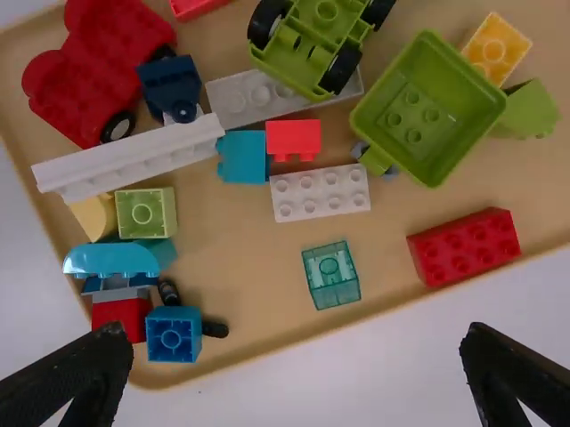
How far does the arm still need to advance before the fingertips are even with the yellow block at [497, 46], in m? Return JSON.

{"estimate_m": 0.156}

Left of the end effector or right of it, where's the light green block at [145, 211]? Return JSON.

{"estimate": "left"}

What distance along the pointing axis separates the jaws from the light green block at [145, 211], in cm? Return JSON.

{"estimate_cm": 13.1}

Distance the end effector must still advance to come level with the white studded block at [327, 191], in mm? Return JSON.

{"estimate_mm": 143}

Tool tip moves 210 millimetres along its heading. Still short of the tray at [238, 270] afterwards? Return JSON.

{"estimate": false}

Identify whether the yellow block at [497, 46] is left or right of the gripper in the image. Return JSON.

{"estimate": "right"}

